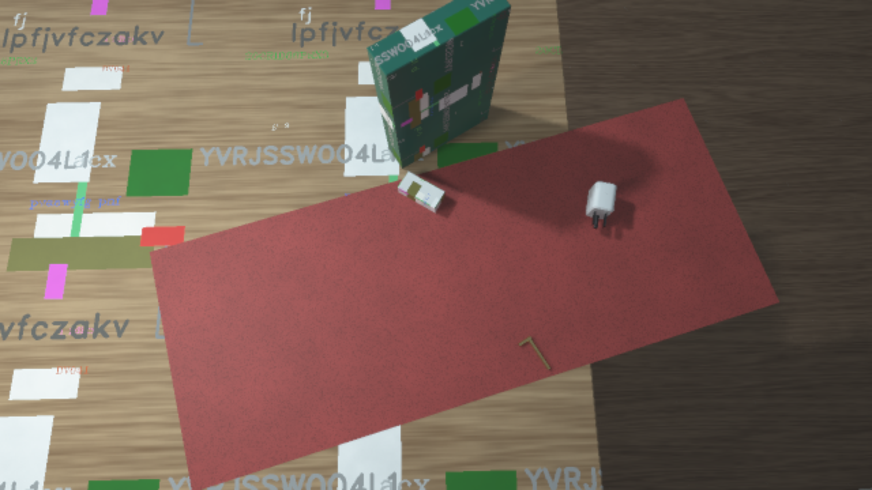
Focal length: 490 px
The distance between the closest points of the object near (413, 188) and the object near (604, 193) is 16.8 centimetres.
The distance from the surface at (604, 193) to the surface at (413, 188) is 21.9 centimetres.
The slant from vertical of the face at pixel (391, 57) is 90 deg.
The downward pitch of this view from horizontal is 77 deg.
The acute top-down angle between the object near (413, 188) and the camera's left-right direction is 31 deg.
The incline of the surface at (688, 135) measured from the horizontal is 0 deg.
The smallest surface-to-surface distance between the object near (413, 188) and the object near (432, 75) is 1.3 centimetres.
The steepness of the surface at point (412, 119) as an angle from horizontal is 90 deg.
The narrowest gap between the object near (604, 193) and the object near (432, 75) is 15.4 centimetres.
